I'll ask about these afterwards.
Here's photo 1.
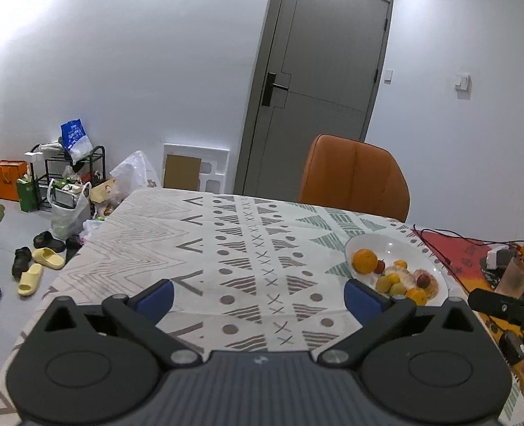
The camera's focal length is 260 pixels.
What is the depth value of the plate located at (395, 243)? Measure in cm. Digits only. 46.3
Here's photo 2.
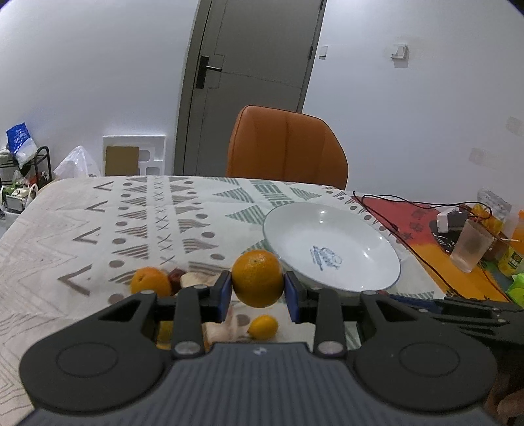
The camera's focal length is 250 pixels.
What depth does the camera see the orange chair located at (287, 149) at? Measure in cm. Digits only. 83.3
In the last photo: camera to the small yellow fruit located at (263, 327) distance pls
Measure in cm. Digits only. 21.0
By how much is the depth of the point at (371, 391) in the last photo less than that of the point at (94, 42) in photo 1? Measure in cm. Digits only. 118.6
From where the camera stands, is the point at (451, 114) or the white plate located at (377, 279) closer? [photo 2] white plate located at (377, 279)
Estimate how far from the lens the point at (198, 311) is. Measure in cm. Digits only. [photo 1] 28.5
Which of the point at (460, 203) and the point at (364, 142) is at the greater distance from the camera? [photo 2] point at (364, 142)
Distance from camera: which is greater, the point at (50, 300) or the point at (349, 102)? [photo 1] point at (349, 102)
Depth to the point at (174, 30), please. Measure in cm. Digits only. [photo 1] 131.4
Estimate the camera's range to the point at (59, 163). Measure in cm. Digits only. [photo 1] 145.9
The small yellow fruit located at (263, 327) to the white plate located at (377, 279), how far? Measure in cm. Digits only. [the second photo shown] 18.3
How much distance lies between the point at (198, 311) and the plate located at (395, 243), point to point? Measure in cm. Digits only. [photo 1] 38.8
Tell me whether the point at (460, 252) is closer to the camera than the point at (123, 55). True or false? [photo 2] True.
